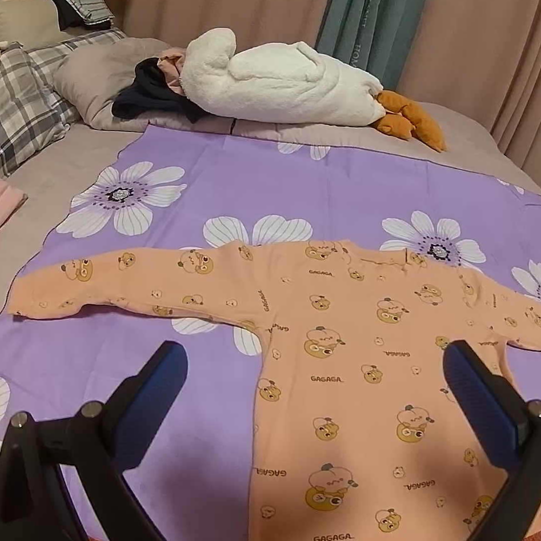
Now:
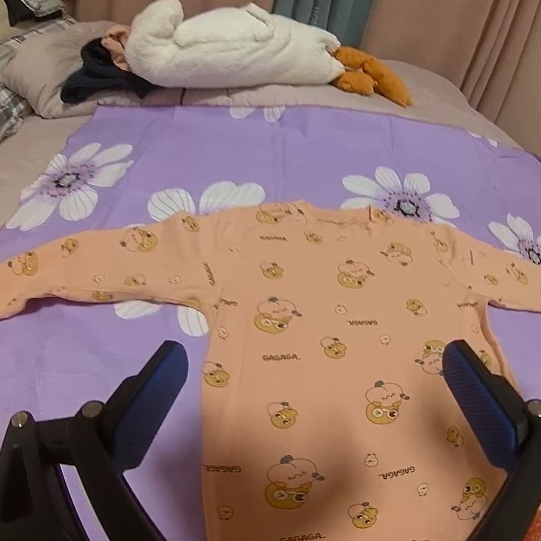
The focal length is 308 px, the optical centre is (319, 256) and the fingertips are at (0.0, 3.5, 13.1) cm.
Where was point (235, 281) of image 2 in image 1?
[287, 309]
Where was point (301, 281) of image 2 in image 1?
[345, 314]
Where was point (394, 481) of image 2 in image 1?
[416, 492]
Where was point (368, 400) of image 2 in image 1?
[399, 420]
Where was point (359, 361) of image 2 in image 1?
[393, 386]
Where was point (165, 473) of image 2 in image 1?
[217, 473]
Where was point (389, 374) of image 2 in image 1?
[418, 400]
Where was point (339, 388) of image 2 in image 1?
[375, 408]
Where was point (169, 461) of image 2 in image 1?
[222, 463]
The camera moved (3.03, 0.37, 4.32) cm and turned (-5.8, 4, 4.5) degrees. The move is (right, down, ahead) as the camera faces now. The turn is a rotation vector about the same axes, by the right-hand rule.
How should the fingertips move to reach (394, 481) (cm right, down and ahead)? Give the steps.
In image 1: (416, 492)
Lens distortion: too large to triangulate
Depth by eye ≈ 20.7 cm
Right of the camera ≈ 6.4 cm
Down from the camera ≈ 19.4 cm
From the fingertips = (right, down, depth) − fingertips = (6.4, 19.4, 20.7) − (0.0, 3.5, 13.1) = (6.4, 15.9, 7.6) cm
Between the fingers? no
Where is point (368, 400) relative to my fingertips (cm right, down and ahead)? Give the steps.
In image 1: (399, 420)
Lens distortion: too large to triangulate
Depth by eye ≈ 26.2 cm
Right of the camera ≈ 4.6 cm
Down from the camera ≈ 13.3 cm
From the fingertips = (right, down, depth) − fingertips = (4.6, 13.3, 26.2) − (0.0, 3.5, 13.1) = (4.6, 9.8, 13.1) cm
Between the fingers? no
